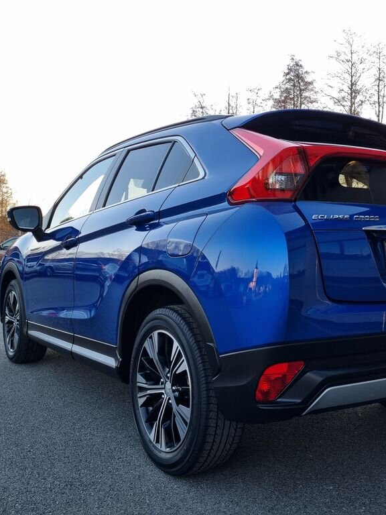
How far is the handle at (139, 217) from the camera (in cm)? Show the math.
Edges: (128, 225), (154, 211)
Actual size ≈ 13.0 cm
Apparent size = √((154 − 128)² + (225 − 211)²) = 30 px
Focal length ≈ 510 px
Distance = focal length × actual size / apparent size = 510 × 13.0 / 30 = 221.0 cm
